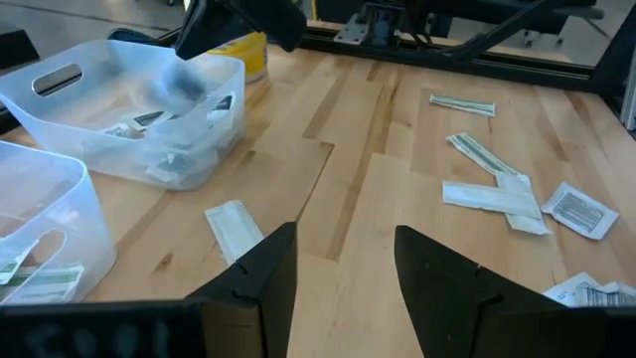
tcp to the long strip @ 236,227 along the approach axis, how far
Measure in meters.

The long strip @ 236,227: 0.150 meters.

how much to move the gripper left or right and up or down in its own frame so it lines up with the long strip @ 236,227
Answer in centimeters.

You'd move 8.4 centimeters to the left and 7.6 centimeters down.

